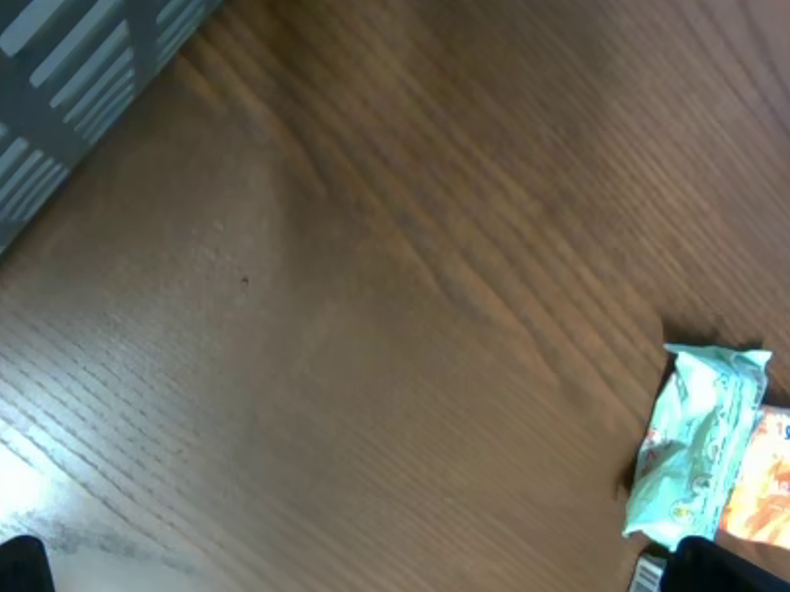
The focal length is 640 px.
(1) Need to know how long the teal packet seen at (706, 409) is before moving on. Measure in millimetres. Just the number.
Solution: 109
(2) Depth to the orange packet seen at (785, 469), please. Measure in millimetres. Just the number.
Solution: 349
(3) what is distance of the teal packet seen at (706, 409) to the camera
Measure in millimetres. Just the number.
Solution: 330
(4) how far the orange packet seen at (785, 469) from the teal packet seen at (706, 409)
Measure in millimetres. Just the number.
Solution: 67
